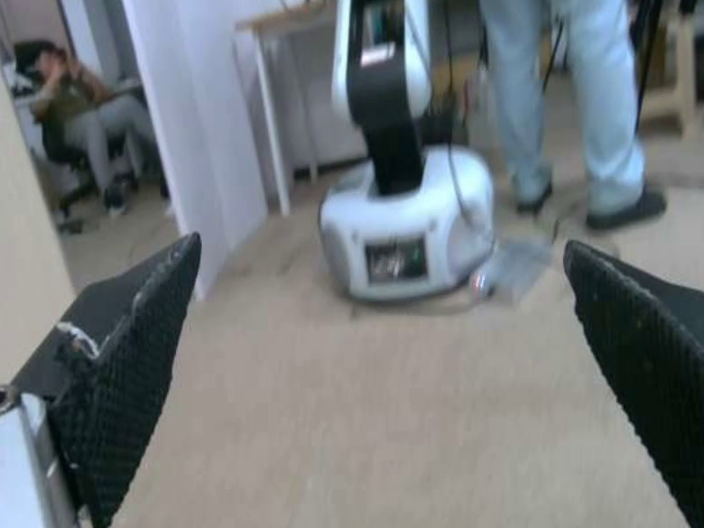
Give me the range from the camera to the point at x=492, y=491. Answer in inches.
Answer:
about 29.8 in
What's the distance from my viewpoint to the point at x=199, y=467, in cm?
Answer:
about 93.7 cm
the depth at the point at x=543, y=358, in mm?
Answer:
about 989 mm
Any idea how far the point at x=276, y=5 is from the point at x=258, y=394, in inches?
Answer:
about 63.1 in
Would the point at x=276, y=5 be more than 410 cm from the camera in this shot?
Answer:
nope
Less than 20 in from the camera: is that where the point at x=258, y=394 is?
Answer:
nope
